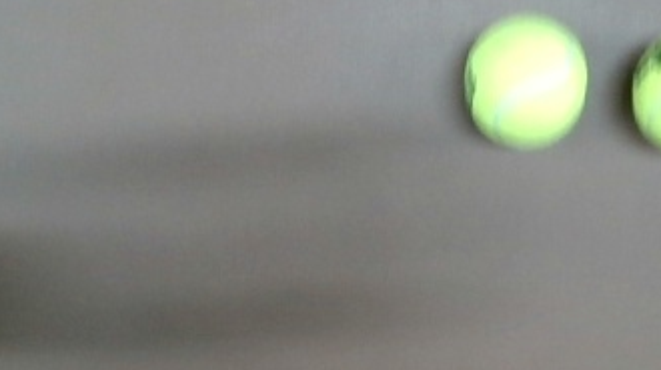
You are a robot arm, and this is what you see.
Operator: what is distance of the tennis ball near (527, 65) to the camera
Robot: From where the picture was taken, the tennis ball near (527, 65) is about 0.402 meters away.
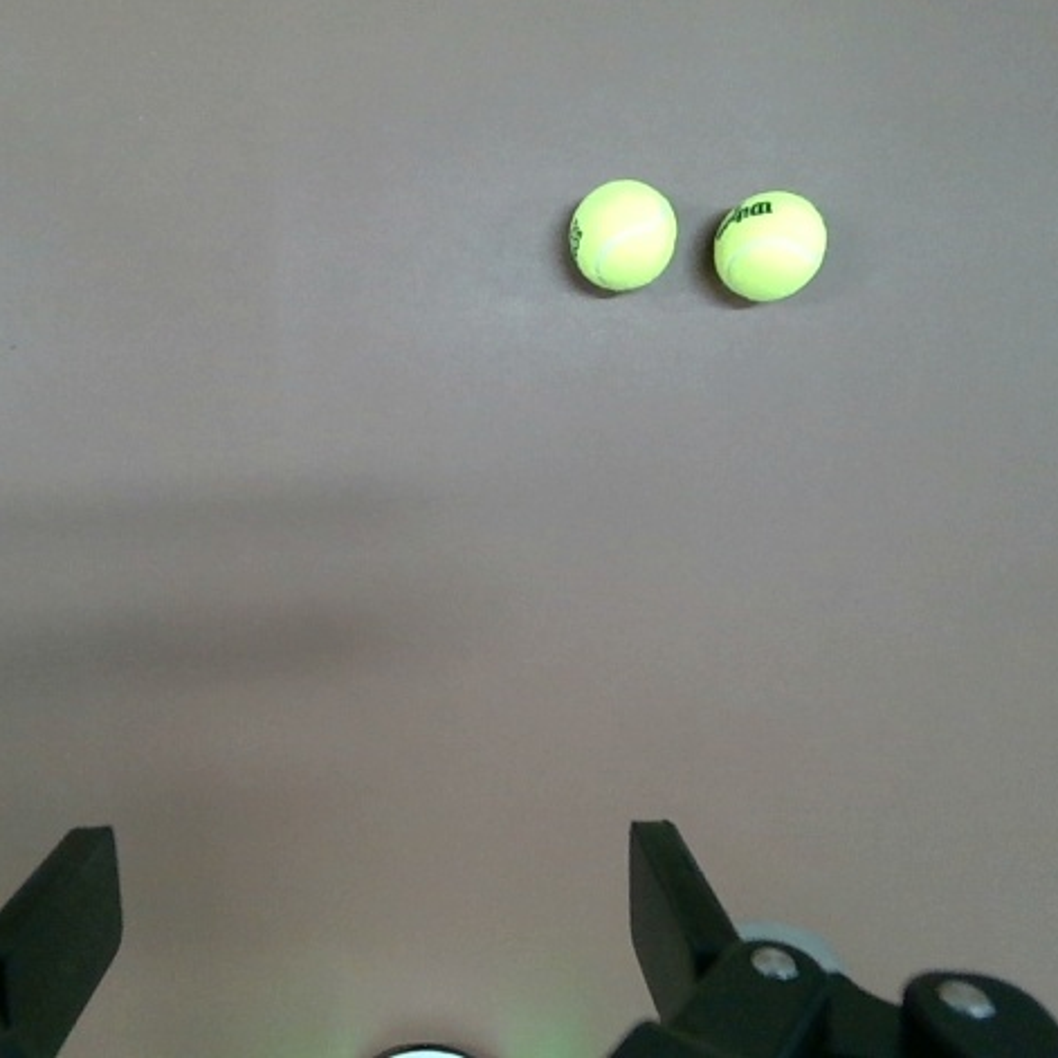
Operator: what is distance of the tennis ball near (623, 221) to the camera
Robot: From where the picture was taken, the tennis ball near (623, 221) is about 0.532 meters away.
